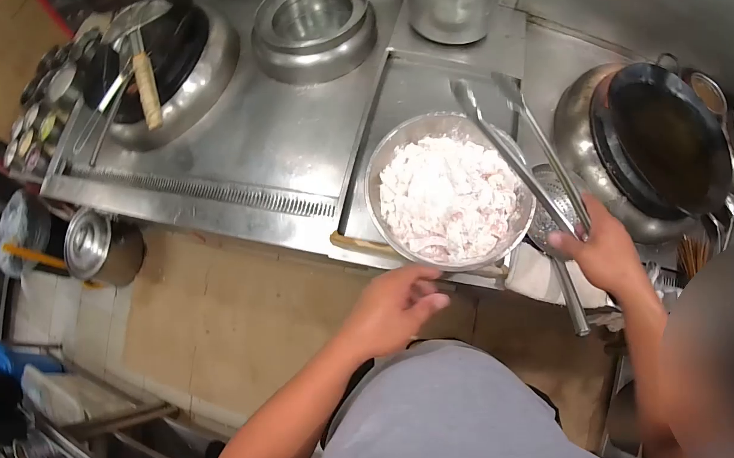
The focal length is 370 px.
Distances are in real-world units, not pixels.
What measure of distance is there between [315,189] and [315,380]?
0.58 metres

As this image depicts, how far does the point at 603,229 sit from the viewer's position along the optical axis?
0.39 m

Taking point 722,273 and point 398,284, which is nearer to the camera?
point 398,284

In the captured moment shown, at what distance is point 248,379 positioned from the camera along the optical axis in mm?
1481

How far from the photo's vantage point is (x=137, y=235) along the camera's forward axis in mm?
1566

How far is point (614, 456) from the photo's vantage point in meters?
1.08

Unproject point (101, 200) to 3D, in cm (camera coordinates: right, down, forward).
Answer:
(-83.2, -9.4, 92.4)

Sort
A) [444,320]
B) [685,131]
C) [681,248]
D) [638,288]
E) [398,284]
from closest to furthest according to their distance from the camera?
[638,288], [398,284], [685,131], [681,248], [444,320]

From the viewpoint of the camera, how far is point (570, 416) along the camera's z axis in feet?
4.29

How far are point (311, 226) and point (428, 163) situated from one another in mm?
291

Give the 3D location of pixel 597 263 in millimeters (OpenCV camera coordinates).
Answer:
(266, 40, 367)

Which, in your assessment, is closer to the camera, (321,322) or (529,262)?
(529,262)

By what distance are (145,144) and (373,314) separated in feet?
3.25

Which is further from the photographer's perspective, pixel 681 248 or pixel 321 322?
pixel 321 322

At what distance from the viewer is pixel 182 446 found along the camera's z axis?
1186 millimetres

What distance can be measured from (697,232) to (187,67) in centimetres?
156.7

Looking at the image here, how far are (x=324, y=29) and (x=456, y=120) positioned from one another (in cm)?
58.5

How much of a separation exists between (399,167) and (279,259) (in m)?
1.00

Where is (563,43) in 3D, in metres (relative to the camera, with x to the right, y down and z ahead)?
(0.634, -0.638, 0.996)

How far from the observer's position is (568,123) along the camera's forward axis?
856 mm

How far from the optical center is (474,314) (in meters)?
1.47

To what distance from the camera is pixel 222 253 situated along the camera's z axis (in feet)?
5.23

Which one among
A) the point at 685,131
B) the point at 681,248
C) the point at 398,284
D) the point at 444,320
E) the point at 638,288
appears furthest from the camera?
the point at 444,320
